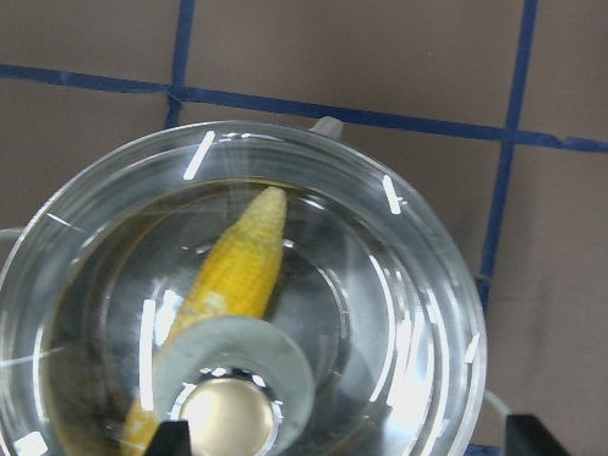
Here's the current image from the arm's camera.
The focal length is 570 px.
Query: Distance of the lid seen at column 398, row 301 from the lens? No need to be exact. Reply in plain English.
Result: I'd say 33 cm.
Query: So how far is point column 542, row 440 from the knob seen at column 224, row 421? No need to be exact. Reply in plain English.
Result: I'd say 12 cm.
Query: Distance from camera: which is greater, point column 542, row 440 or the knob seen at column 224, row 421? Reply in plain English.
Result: My answer is the knob seen at column 224, row 421.
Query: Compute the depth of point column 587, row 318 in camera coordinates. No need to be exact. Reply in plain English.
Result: The camera is 42 cm from point column 587, row 318.
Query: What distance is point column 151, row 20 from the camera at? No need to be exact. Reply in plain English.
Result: About 39 cm.
